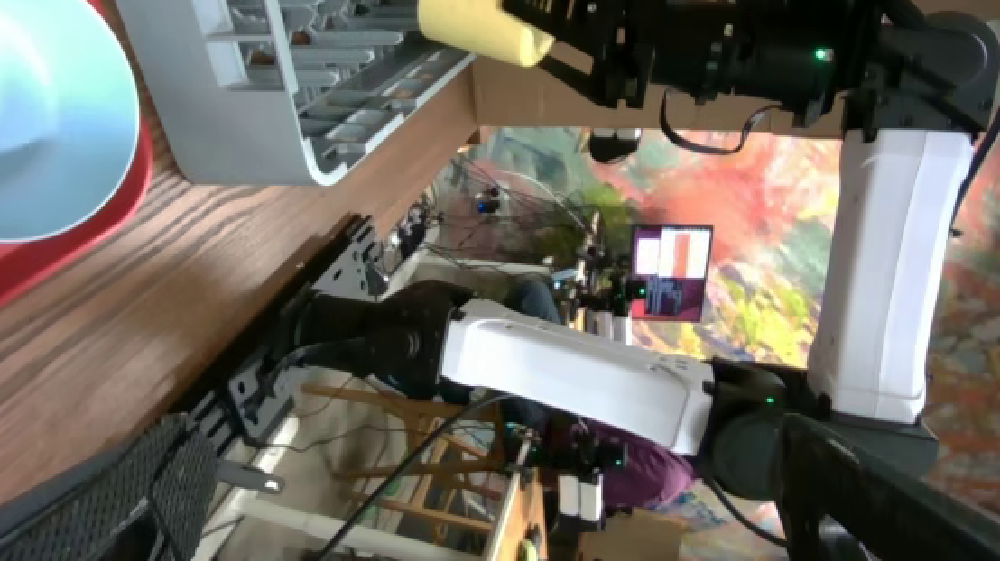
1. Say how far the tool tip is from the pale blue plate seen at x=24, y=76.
It's 31.9 centimetres.
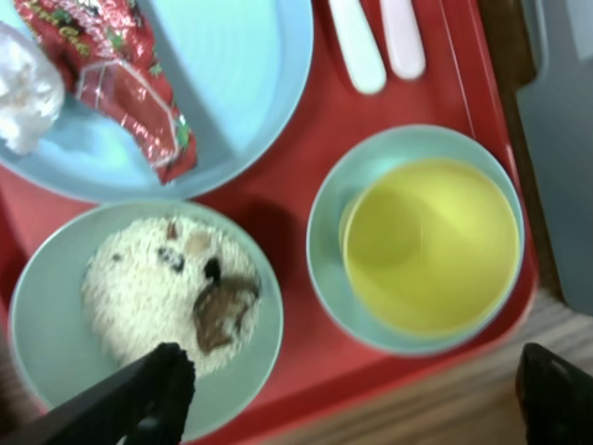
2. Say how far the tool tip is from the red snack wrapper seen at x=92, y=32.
It's 21.6 centimetres.
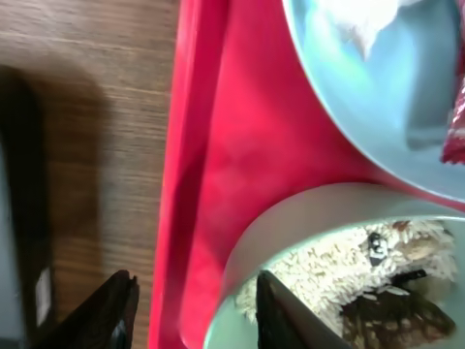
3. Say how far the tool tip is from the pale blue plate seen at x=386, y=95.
It's 9.5 centimetres.
